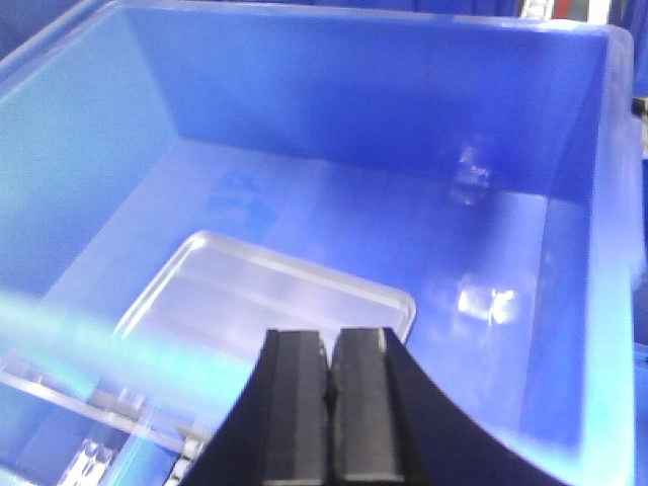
Prompt: Along the viewing direction, how far away is the blue box at pixel column 354, row 133 in mm? Leave out the unit.
Response: 498

Prompt: Guess how far pixel column 441, row 410 is from the lens. I need it in mm. Leave out the unit.
Response: 82

Prompt: From where the camera is, is pixel column 244, row 220 the more distant one compared to pixel column 591, row 225? Reply YES or NO.
Response: YES

Prompt: Determine the distance from pixel column 65, row 263 to the blue box at pixel column 354, row 133. I need it in mm. Leave out the unit.
Response: 310

Prompt: Give the depth of pixel column 234, row 252 relative to the camera. I need it in mm. Leave out the unit.
Response: 483

Prompt: Give an estimate of the distance between pixel column 441, row 410 and pixel column 244, row 220. I need it in mm. Leave out the unit.
Response: 443

